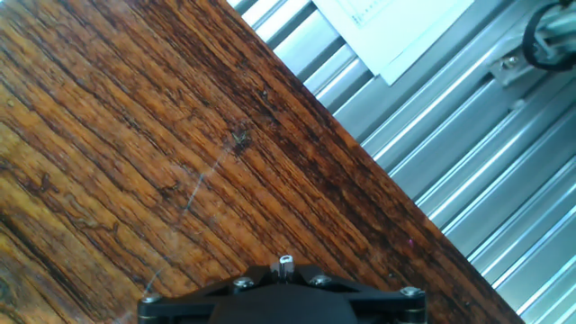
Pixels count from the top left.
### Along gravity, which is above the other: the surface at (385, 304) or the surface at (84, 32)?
The surface at (385, 304)

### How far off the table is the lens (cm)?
36.7 cm

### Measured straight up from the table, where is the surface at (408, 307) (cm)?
25.0 cm

